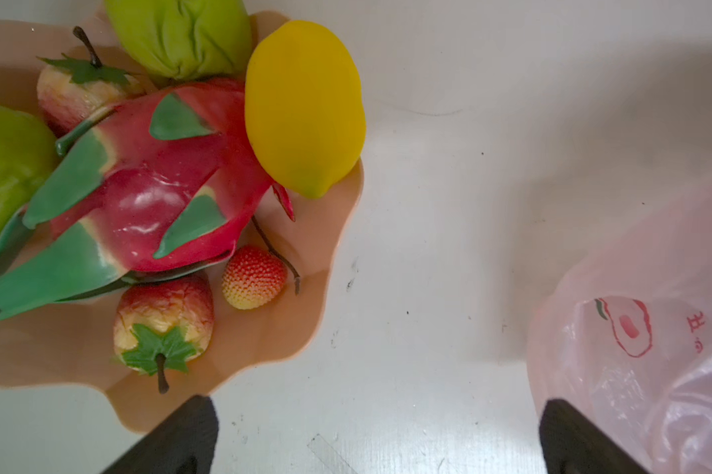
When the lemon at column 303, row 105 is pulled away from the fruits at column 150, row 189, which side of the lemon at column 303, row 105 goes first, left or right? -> right
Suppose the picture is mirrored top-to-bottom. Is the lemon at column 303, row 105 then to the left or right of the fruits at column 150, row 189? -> right
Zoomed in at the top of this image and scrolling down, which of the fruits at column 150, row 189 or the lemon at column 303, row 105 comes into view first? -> the lemon
